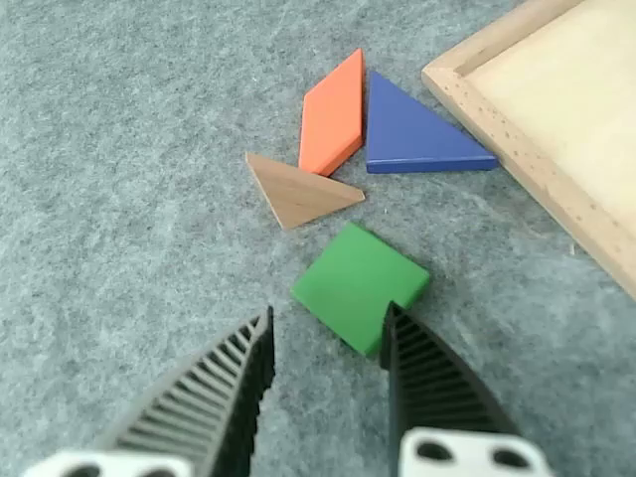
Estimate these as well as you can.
Query: Estimate how far from the lens the green square at (x=360, y=286) is. [centimeters] Number only.
Result: 14
Query: Based on this photo, what's the distance between the spot at (x=419, y=374) and the spot at (x=251, y=418) (centimeters)? Number only.
Result: 4
Query: What's the distance from my viewpoint to the spot at (x=546, y=18) (centimeters)? Number only.
Result: 15
